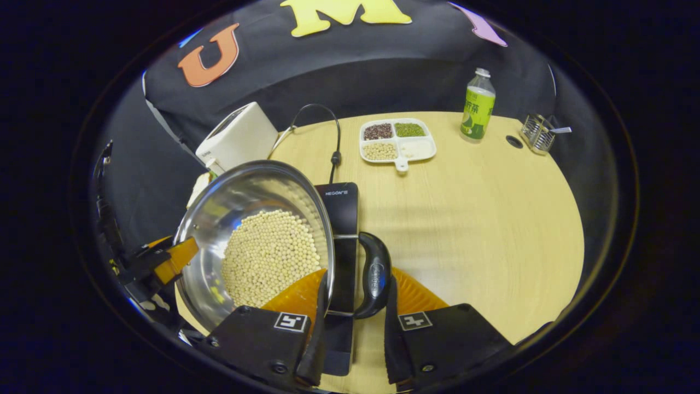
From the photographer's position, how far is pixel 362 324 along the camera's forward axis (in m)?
0.187

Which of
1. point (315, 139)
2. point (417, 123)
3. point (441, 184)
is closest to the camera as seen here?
point (441, 184)

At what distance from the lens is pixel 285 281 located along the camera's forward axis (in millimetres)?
193

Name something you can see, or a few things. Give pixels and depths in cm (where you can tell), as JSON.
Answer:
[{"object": "wire holder", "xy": [538, 134]}, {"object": "divided dish", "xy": [398, 143], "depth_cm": 33.9}, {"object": "black induction cooktop", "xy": [342, 210], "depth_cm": 23.2}, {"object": "green bottle", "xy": [477, 105], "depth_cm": 22.9}]

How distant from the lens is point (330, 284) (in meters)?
0.119

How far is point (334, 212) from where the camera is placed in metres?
0.233

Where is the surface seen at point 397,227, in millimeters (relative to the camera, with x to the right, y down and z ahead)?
(72, 46, 265)

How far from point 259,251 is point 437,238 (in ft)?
0.869

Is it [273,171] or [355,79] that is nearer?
[273,171]

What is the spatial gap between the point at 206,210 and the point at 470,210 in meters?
0.437

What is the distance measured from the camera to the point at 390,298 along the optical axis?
9.4 cm

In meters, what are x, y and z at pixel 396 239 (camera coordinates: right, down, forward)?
(0.069, 0.065, 0.254)

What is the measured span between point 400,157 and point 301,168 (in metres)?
0.215

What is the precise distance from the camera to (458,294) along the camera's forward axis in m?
0.181

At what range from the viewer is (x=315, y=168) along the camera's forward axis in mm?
368

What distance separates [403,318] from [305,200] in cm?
16.8

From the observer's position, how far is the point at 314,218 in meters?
0.195

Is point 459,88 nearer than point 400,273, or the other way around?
point 400,273
